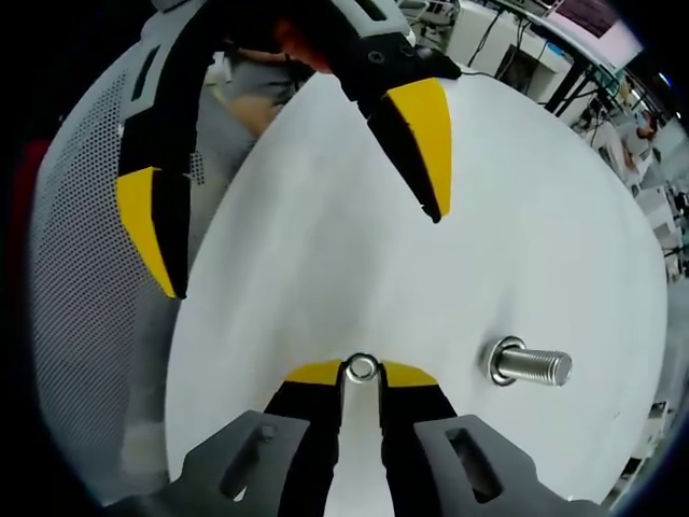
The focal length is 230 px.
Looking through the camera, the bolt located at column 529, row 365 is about 8.6 centimetres away.
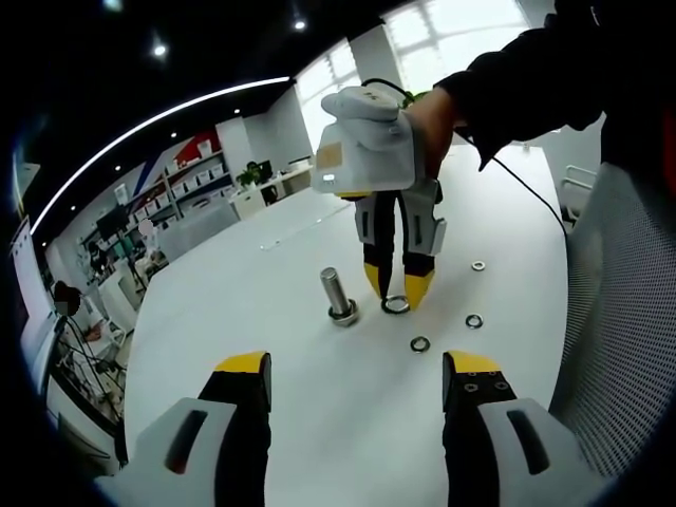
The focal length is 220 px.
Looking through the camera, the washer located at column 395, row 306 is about 24.4 centimetres away.
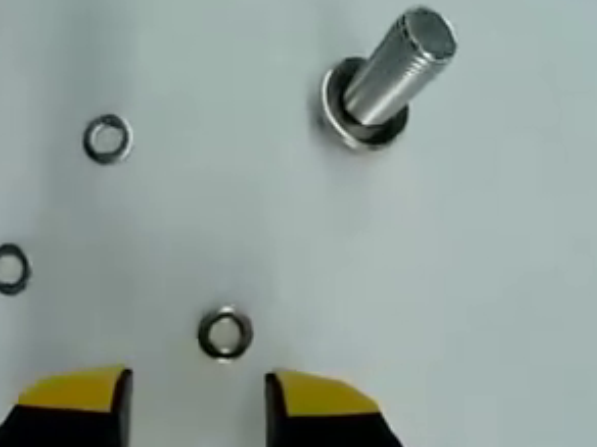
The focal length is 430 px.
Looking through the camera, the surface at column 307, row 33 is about 17.2 centimetres away.
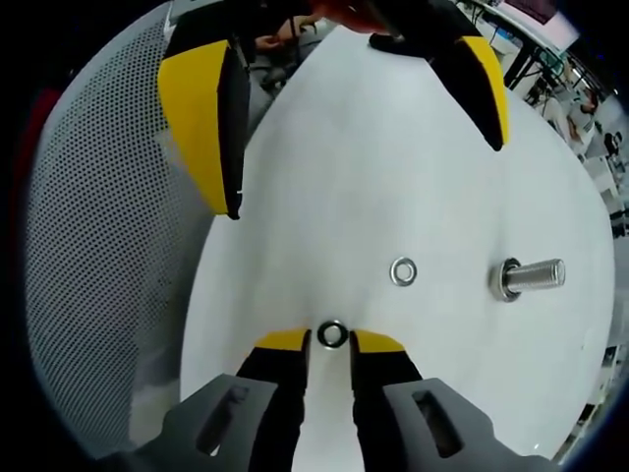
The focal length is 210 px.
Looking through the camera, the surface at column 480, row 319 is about 12.0 centimetres away.
